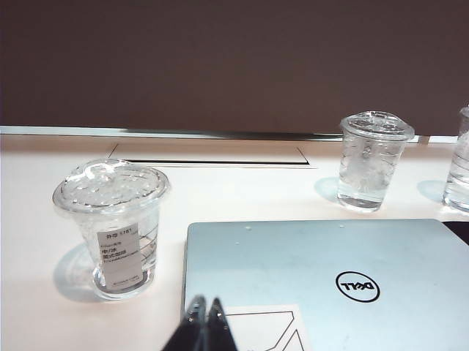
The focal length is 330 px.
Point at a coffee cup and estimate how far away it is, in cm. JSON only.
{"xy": [113, 227], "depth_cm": 27.2}
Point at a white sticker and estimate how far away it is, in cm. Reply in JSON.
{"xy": [260, 330], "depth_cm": 27.0}
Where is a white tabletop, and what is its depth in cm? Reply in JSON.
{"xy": [44, 308], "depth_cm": 30.4}
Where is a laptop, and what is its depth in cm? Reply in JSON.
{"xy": [322, 281], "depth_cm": 32.5}
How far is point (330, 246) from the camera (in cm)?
37.5
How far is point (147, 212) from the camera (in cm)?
28.9
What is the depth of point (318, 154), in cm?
69.7
